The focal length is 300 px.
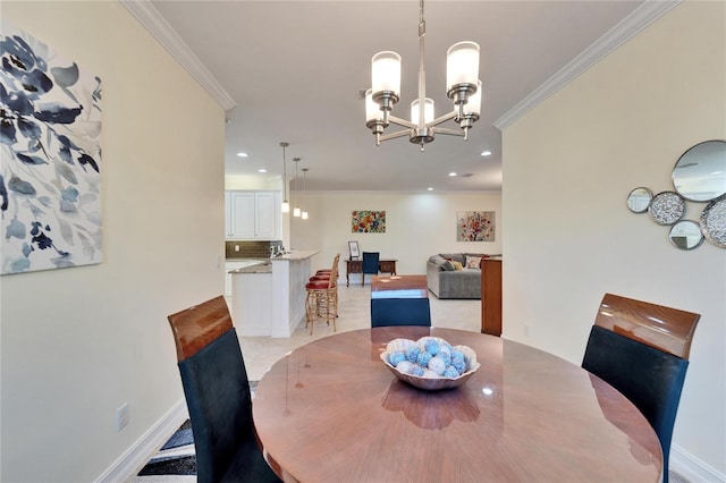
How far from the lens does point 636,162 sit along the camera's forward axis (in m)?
1.84

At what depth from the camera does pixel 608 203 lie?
2035 mm

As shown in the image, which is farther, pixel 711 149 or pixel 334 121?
pixel 334 121

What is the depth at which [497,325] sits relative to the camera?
3736 mm

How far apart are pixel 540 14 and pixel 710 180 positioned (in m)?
1.23

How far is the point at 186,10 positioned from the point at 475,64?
1.62 m

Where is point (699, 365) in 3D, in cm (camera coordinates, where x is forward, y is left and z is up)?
(154, -171, -63)

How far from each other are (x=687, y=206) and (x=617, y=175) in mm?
479

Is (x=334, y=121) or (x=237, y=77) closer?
(x=237, y=77)

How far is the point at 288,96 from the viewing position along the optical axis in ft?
8.89

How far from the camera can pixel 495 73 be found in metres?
2.35

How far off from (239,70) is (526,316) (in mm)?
3271

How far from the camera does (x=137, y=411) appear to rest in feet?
5.64

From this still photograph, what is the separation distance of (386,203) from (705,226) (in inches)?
266

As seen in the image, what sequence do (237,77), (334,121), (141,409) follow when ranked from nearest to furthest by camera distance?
(141,409)
(237,77)
(334,121)

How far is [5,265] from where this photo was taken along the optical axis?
1047 millimetres

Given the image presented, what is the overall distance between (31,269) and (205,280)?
1.35m

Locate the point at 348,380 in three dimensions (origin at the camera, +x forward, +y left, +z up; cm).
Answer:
(112, 5, -51)

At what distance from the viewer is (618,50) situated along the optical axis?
1.93 m

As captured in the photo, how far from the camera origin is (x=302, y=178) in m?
6.27

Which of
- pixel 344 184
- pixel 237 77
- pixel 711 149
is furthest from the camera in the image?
pixel 344 184

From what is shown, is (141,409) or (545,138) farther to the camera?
(545,138)

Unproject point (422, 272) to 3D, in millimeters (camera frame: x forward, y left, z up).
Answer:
(8227, -1621, -849)
